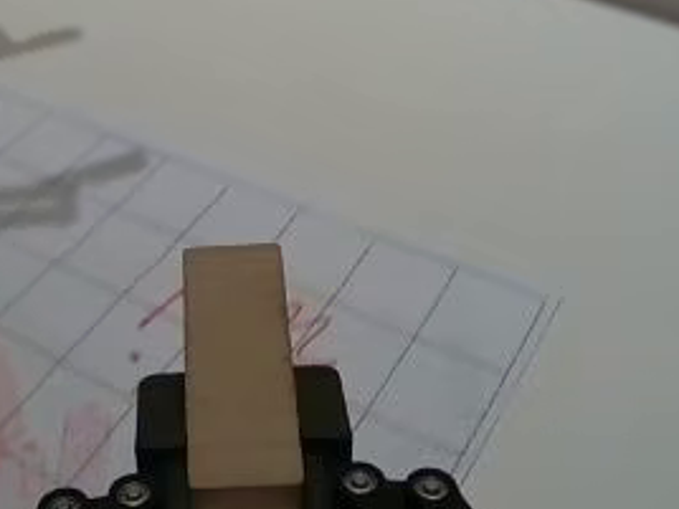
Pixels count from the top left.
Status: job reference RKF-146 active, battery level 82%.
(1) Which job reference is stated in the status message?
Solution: The stated job reference is RKF-146.
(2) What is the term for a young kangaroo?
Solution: A joey
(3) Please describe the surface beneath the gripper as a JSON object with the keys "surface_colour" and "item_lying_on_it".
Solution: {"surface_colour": "white", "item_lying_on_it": "sheet marked with a grid of lines"}
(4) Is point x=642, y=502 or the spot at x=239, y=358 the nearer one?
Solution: The spot at x=239, y=358
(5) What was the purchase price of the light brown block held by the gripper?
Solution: The price of the block cannot be determined from the photo.
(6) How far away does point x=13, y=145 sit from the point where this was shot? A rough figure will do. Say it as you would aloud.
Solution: Thirty-three centimetres
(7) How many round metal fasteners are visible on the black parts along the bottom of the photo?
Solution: Four round metal fasteners are visible.
